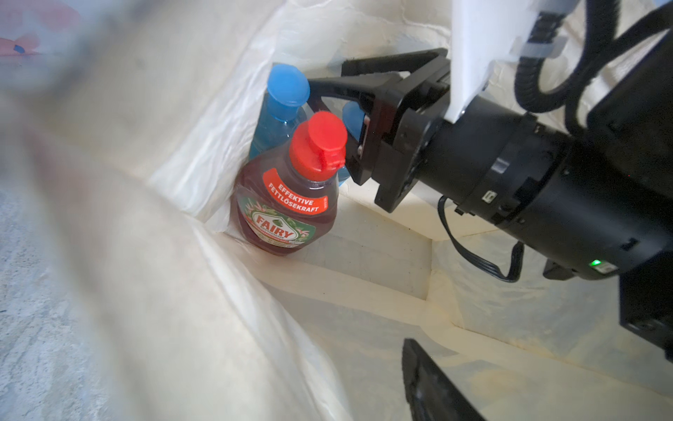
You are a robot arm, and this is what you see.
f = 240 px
1. If you cropped rows off the bottom of the photo one at a time, which of the dark red-capped dish soap bottle at pixel (286, 190) or the blue bottle at pixel (281, 114) would disappear first?
the dark red-capped dish soap bottle
2. If this photo were flipped upside down, would the dark red-capped dish soap bottle at pixel (286, 190) appear above the blue bottle at pixel (281, 114)?
yes
